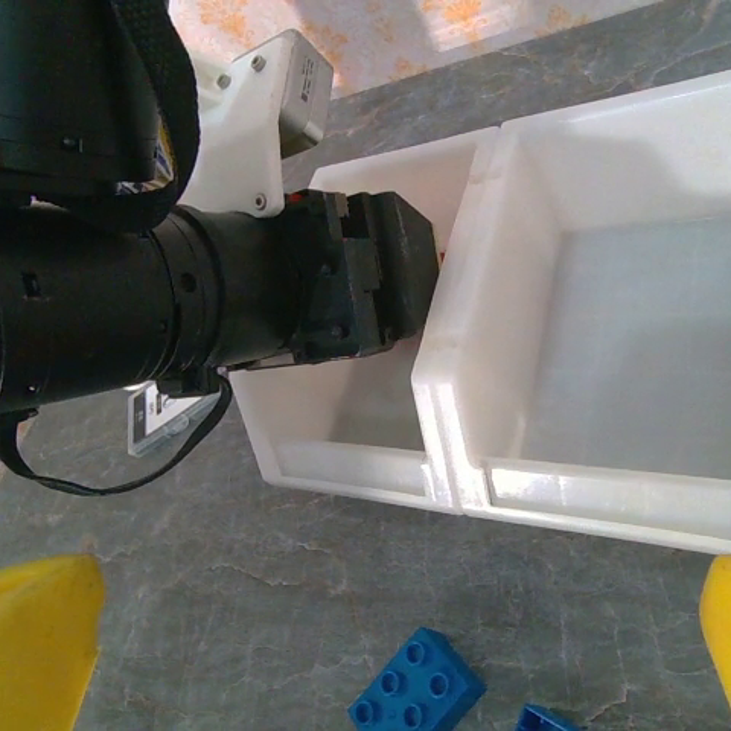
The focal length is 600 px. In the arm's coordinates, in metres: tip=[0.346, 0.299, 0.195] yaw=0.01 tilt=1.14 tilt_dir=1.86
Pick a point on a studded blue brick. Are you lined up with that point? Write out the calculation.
Studded blue brick: at (428, 689)
Spot straight below the gripper: (647, 692)
Error right in the image ≈ -0.078 m
Error up in the image ≈ 0.003 m
Image right, in the arm's axes = (cos(yaw), sin(yaw)) = (cos(0.01), sin(0.01)) = (1.000, 0.010)
Image up, in the arm's axes = (-sin(yaw), cos(yaw)) = (-0.010, 1.000)
Move = error right · image right + error up · image up = -0.078 · (1.000, 0.010) + 0.003 · (-0.010, 1.000) = (-0.078, 0.002) m
Target = tip + move = (0.346, 0.299) + (-0.078, 0.002) = (0.268, 0.301) m
Length of the move = √((-0.078)² + 0.002²) = 0.078 m
Lined up (within 0.02 m)? 0.078 ≥ 0.02, so no
